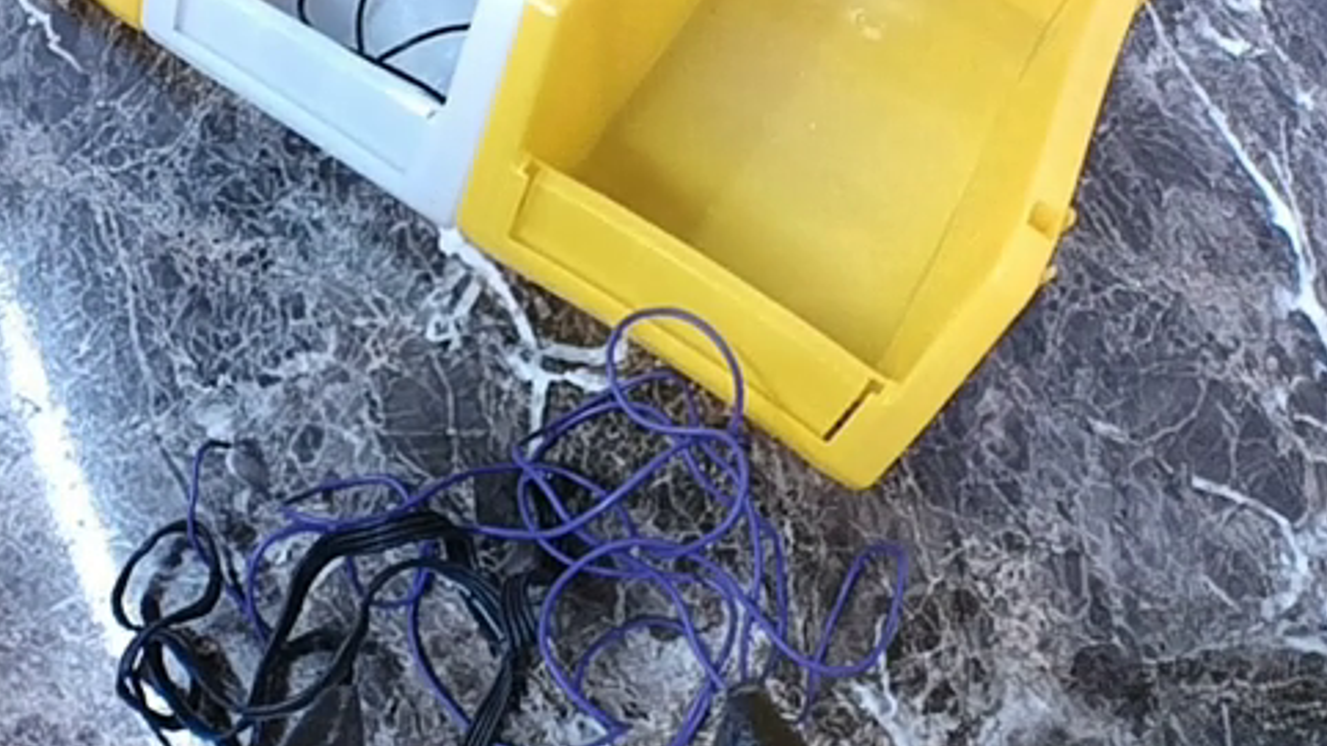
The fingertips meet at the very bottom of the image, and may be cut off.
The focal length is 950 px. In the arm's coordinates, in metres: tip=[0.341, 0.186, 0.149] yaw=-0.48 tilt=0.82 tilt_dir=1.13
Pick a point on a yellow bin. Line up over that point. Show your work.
Yellow bin: at (802, 89)
Where the gripper would land: (564, 659)
Gap right in the picture ≈ 0.072 m
Gap up in the picture ≈ 0.157 m
Picture right, in the arm's axes = (cos(yaw), sin(yaw)) = (cos(-0.48), sin(-0.48)) = (0.887, -0.462)
Picture up, in the arm's axes = (-sin(yaw), cos(yaw)) = (0.462, 0.887)
Move = gap right × picture right + gap up × picture up = 0.072 × (0.887, -0.462) + 0.157 × (0.462, 0.887) = (0.136, 0.106) m
Target = tip + move = (0.341, 0.186) + (0.136, 0.106) = (0.477, 0.292) m
Distance to move = √(0.136² + 0.106²) = 0.172 m
Lined up already (within 0.02 m)? 0.172 ≥ 0.02, so no
